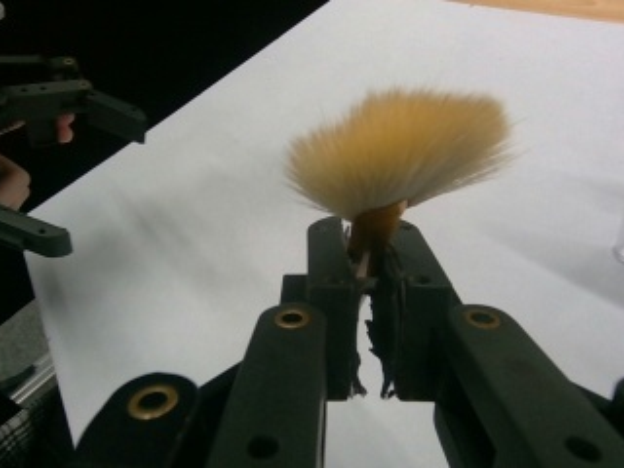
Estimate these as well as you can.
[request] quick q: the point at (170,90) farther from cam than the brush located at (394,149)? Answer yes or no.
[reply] Yes.
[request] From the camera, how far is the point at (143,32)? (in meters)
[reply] Around 0.875 m.
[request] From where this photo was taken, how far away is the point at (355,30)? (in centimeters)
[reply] Around 47.5 cm.
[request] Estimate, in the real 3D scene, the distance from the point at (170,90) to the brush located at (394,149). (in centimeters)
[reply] Around 99.5 cm.
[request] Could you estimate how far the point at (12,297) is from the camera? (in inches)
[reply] Around 54.7 in.
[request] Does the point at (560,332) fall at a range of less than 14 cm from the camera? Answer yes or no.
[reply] No.
